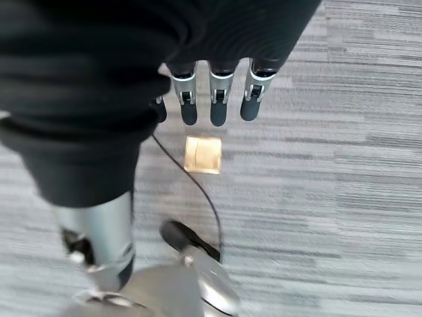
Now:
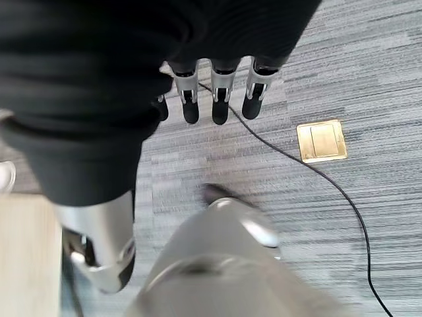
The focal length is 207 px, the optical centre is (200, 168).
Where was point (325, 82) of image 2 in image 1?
hidden
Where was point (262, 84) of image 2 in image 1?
on the gripper
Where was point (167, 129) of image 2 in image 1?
hidden
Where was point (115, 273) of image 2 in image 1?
on the gripper
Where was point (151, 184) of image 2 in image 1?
hidden
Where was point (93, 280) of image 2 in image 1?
on the gripper
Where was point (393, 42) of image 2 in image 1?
[279, 83]
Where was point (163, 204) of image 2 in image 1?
hidden
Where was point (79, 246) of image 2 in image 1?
on the gripper
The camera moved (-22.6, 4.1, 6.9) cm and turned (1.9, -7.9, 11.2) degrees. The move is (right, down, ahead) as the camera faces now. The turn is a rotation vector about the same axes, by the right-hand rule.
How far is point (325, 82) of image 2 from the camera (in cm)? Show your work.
Same point in image 1: hidden, so can't triangulate
Estimated depth ~ 53.6 cm
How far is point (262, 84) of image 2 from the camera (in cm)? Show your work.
Same point in image 1: it moves with the camera, so can't triangulate
Estimated depth ~ 14.7 cm
